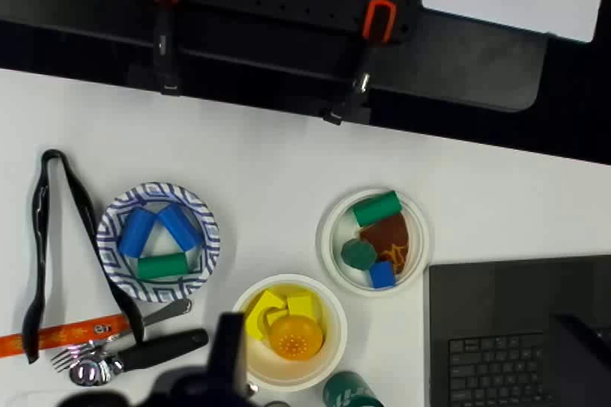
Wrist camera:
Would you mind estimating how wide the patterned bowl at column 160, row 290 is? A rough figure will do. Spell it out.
Fifteen centimetres.
